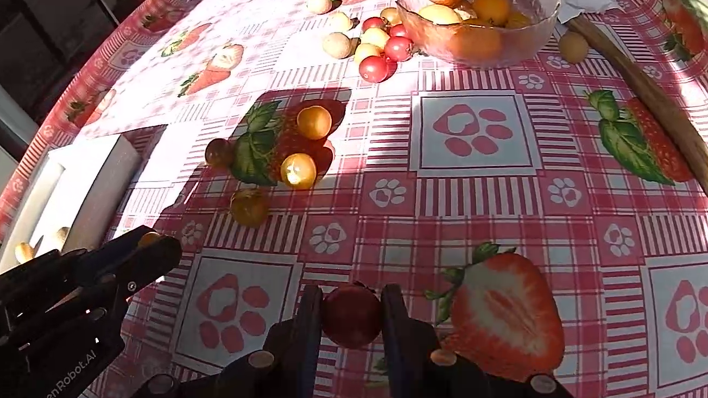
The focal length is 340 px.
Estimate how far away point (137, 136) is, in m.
0.297
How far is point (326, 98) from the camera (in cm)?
23.6
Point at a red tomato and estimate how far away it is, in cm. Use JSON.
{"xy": [351, 313], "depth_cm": 10.5}
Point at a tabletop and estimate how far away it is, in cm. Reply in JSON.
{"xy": [472, 222], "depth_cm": 15.8}
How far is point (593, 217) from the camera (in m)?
0.139
